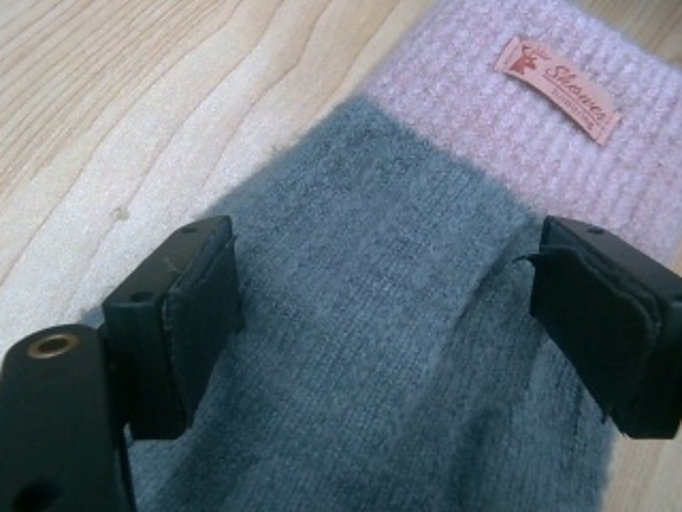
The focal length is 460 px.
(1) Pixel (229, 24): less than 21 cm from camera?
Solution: yes
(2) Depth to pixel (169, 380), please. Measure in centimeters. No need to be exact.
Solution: 7 cm
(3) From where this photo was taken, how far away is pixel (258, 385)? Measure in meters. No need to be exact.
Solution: 0.09 m
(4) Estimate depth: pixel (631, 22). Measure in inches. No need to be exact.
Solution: 7 in
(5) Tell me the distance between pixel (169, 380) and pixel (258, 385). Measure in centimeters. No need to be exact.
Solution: 3 cm
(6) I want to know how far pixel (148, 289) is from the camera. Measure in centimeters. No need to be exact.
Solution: 7 cm
